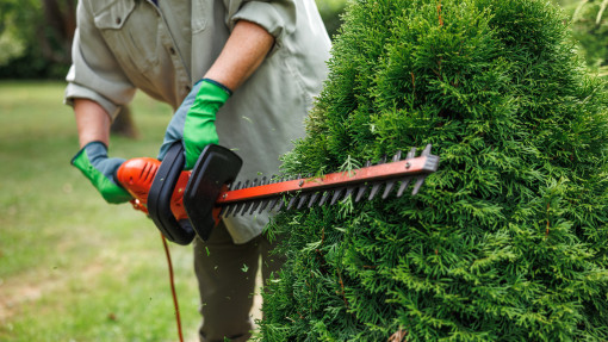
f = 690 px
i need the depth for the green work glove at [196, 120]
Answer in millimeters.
The depth is 1521 millimeters.

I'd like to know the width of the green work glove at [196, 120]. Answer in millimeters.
Just about 98 millimeters.

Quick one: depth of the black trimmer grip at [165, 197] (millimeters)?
It's roughly 1421 millimeters from the lens.

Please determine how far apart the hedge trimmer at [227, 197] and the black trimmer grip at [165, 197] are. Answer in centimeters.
Close to 12.6 centimeters.

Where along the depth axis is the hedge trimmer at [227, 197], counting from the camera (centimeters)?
143.1 centimeters from the camera.

